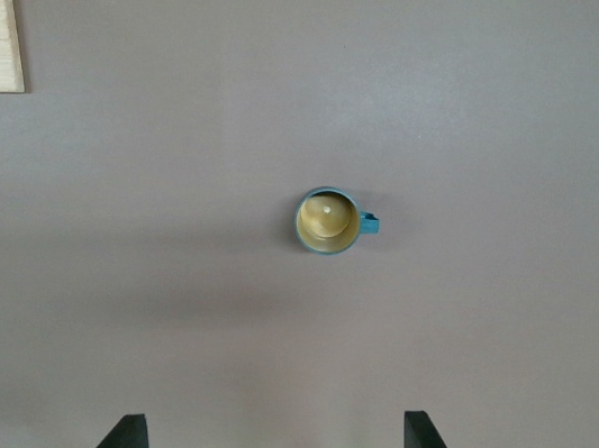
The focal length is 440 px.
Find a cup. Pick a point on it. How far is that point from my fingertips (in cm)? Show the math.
Where the fingertips would meet: pixel (276, 420), depth ≈ 16.4 cm
Cup: pixel (330, 221), depth ≈ 61.5 cm
Ahead = object depth − fingertip depth = 61.5 − 16.4 = 45.1 cm
Right of the fingertips ≈ 4.7 cm
Down from the fingertips ≈ -11.7 cm
Straight-line distance = √(ahead² + right² + down²) = √(45.1² + 4.7² + (-11.7)²) = 46.8 cm
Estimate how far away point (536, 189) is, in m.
0.60
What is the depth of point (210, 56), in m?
0.58
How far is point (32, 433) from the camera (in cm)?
72.3
